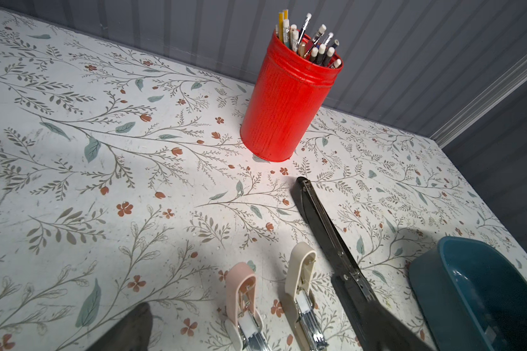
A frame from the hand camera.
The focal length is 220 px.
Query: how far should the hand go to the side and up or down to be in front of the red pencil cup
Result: 5.0 centimeters right, 7.8 centimeters up
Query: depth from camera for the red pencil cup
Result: 27.2 centimeters
